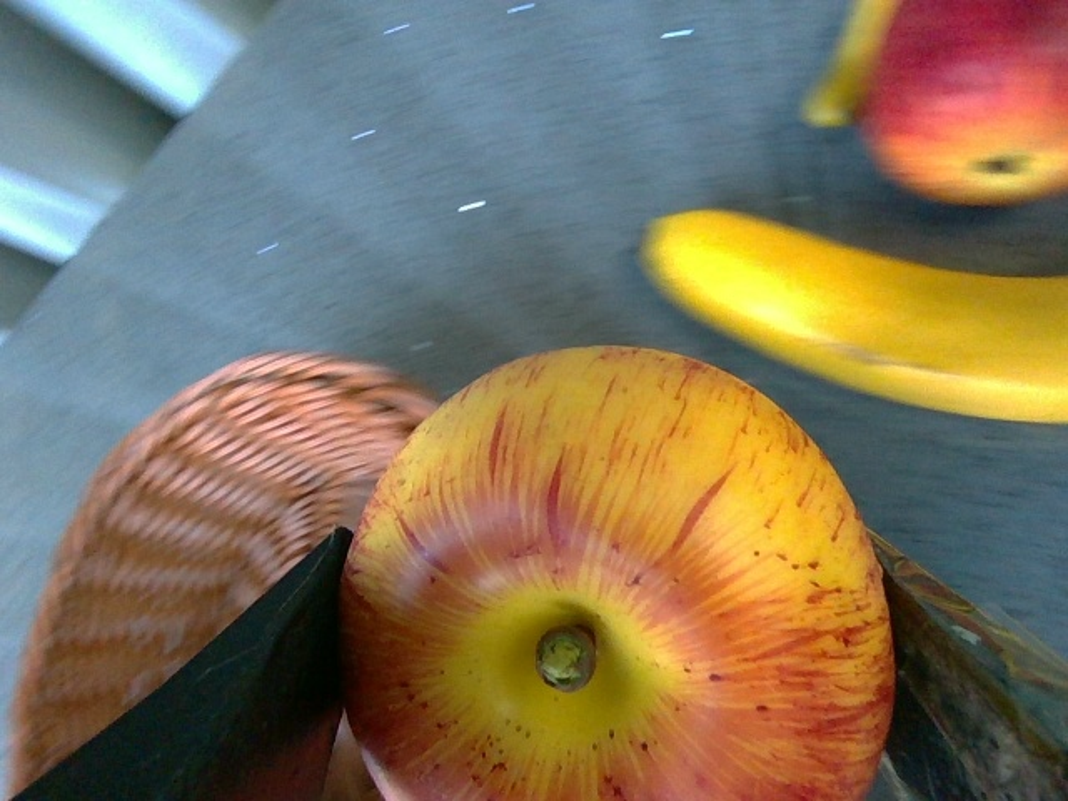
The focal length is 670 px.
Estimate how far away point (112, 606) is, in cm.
25.6
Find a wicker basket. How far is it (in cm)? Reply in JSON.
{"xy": [269, 454], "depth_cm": 27.4}
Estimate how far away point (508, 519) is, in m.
0.073
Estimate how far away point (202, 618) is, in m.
0.277
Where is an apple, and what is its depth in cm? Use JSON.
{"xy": [613, 579], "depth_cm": 7.1}
